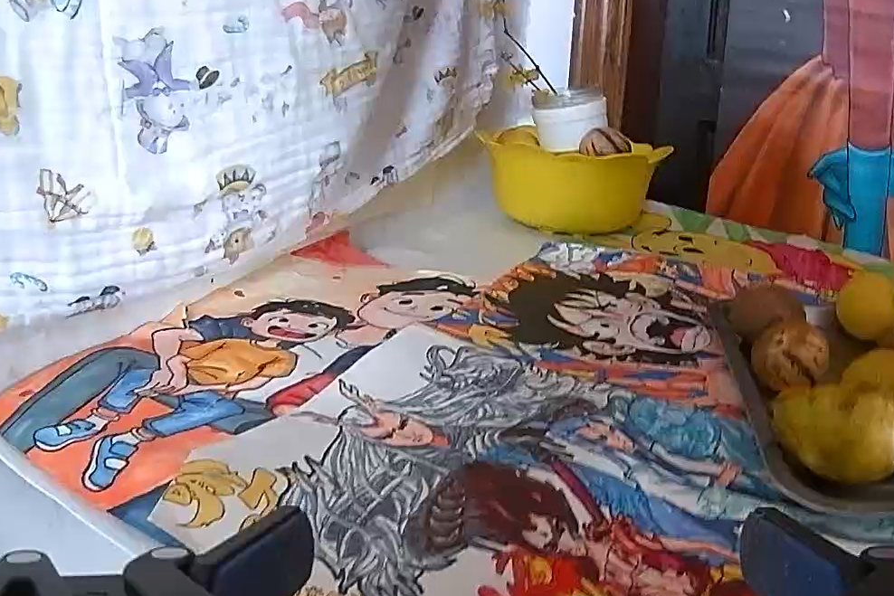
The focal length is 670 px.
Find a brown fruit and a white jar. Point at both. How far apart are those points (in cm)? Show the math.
Brown fruit: at (790, 356), depth: about 38.8 cm
White jar: at (568, 116), depth: about 66.6 cm
Difference in the image plane: about 27.3 cm
Depth difference = 66.6 - 38.8 = 27.8 cm
Total distance = sqrt(difference in the image plane^2 + depth difference^2) = sqrt(27.3^2 + 27.8^2) = 39.0 cm
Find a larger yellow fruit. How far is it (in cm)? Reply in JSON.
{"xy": [870, 304], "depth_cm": 46.9}
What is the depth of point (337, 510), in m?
0.26
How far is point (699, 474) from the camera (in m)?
0.32
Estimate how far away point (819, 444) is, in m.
0.30
